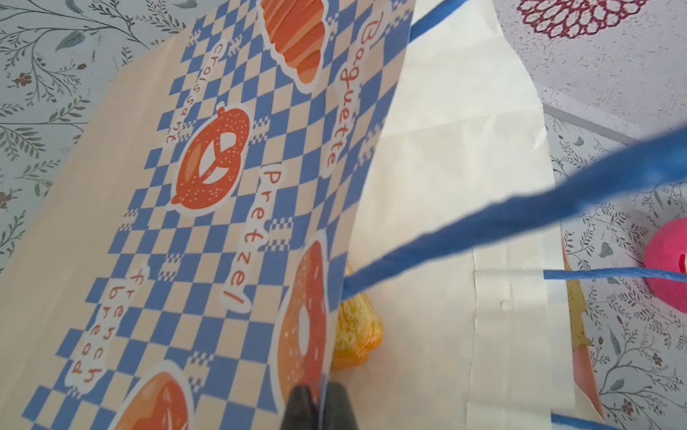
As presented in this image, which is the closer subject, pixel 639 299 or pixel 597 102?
pixel 639 299

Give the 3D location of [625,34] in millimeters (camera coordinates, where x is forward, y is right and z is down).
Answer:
(575, 393, -239)

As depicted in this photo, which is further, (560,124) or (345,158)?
(560,124)

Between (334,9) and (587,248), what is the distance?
0.559 meters

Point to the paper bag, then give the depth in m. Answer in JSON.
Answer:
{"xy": [214, 191], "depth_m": 0.177}

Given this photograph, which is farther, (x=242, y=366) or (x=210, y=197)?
(x=210, y=197)

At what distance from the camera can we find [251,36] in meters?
0.194

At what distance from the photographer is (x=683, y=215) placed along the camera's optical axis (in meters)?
0.705

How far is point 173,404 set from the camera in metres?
0.141

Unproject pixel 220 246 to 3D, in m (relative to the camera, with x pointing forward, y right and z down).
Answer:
(0.162, -0.049, 0.011)

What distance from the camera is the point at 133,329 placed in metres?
0.169

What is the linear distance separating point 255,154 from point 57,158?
0.947 feet

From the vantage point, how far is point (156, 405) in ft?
0.478

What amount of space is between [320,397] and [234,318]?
63 millimetres

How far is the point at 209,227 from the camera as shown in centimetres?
17.0

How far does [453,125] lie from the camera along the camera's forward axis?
0.268 m

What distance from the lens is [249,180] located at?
6.55 inches

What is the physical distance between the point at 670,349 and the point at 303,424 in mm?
677
